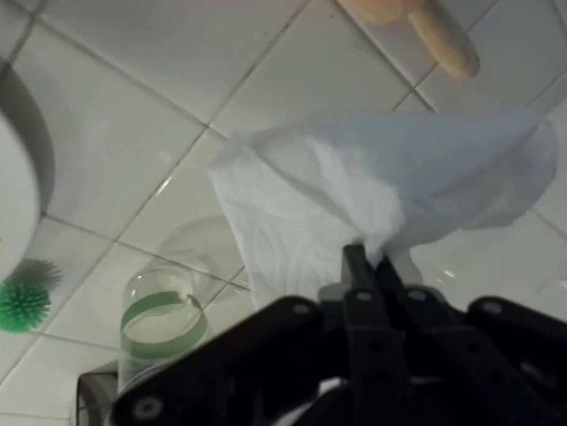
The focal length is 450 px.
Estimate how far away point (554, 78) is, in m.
0.384
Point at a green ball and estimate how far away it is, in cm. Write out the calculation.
Pixel: (18, 305)
Edge pixels: (11, 333), (24, 283)
Apparent span = sqrt((24 - 11)^2 + (333 - 283)^2) = 52 px
Actual span: about 3.5 cm
Distance from the camera = focal length * actual span / apparent span = 450 * 3.5 / 52 = 30.3 cm
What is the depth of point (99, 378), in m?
0.427
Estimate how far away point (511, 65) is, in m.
0.357
